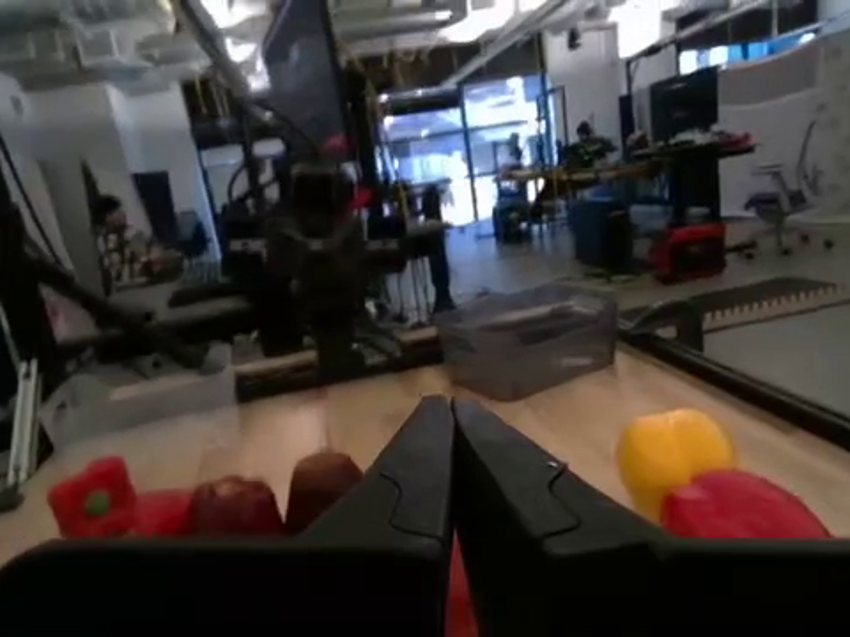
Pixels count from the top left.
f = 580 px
To wedge a folded napkin into the gap between the yellow bell pepper at column 673, row 445 and the big red fruit at column 234, row 501, which side of the yellow bell pepper at column 673, row 445 should it go against, from the camera's view: right or left?
Left
In image terms, which way, left or right, should the gripper shift to go from the yellow bell pepper at column 673, row 445 over to the big red fruit at column 234, row 501?
Left
